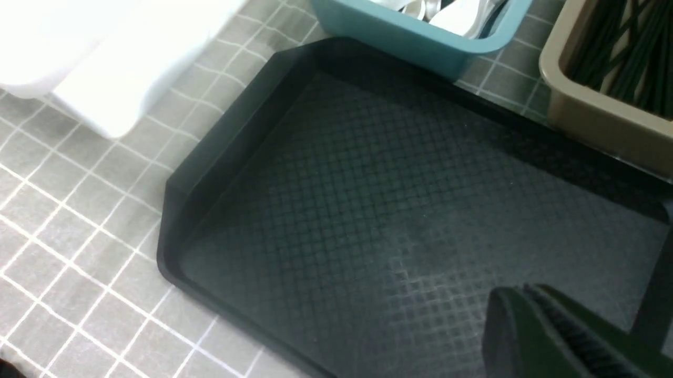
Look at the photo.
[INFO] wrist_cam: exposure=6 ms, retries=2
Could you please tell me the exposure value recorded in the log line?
The recorded exposure is 6 ms.

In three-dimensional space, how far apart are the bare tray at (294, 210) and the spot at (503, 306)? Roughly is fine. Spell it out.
Thirty-five centimetres

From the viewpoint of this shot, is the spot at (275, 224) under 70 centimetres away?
Yes

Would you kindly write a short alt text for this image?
An empty black tray on a grey checked surface, with blue and tan containers beside it.

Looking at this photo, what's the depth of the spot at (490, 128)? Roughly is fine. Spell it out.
Forty-seven centimetres

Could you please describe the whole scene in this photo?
A large, empty black tray with a textured grid base sits on a grey surface patterned with white lines. Along the top are a blue container holding white items and a tan container holding dark, thin strips, with a smooth white object at the upper left. Part of a dark gripper reaches in at the lower right.

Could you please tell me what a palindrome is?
A palindrome is a word or phrase that reads the same forwards and backwards, such as "level".

